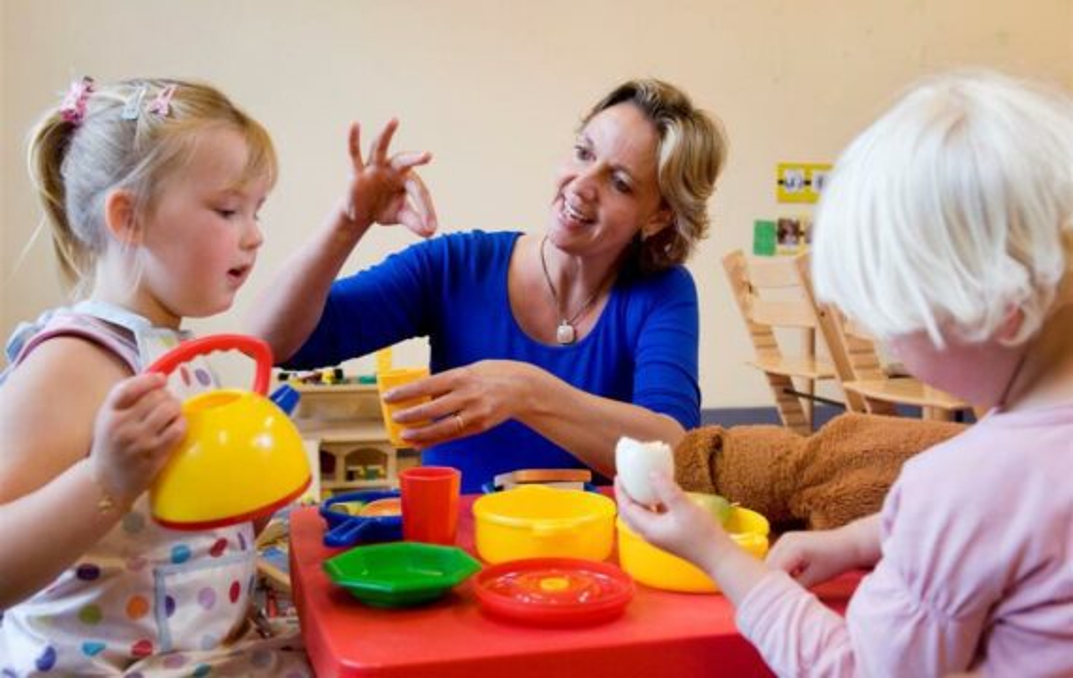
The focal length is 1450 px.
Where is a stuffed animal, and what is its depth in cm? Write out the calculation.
Location: (806, 466)
Edge pixels: (674, 473), (964, 428)
Span in the image = √((964 - 674)² + (473 - 428)²) = 293 px
True span ≈ 28.9 cm
Depth = focal length × true span / span in the image = 1450 × 28.9 / 293 = 143.0 cm
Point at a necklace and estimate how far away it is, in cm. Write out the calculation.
Location: (563, 319)
Edge pixels: (544, 236), (576, 339)
Span in the image = √((576 - 544)² + (339 - 236)²) = 108 px
True span ≈ 14.2 cm
Depth = focal length × true span / span in the image = 1450 × 14.2 / 108 = 190.6 cm
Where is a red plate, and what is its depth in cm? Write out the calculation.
Location: (554, 590)
Edge pixels: (473, 588), (631, 592)
Span in the image = √((631 - 473)² + (592 - 588)²) = 158 px
True span ≈ 13.1 cm
Depth = focal length × true span / span in the image = 1450 × 13.1 / 158 = 120.2 cm
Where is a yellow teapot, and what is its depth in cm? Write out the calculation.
Location: (228, 449)
Edge pixels: (221, 526), (240, 336)
Span in the image = √((240 - 221)² + (526 - 336)²) = 191 px
True span ≈ 15.0 cm
Depth = focal length × true span / span in the image = 1450 × 15.0 / 191 = 113.9 cm
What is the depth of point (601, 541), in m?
1.318
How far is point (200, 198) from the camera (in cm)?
137.2
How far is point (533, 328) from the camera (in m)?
1.922
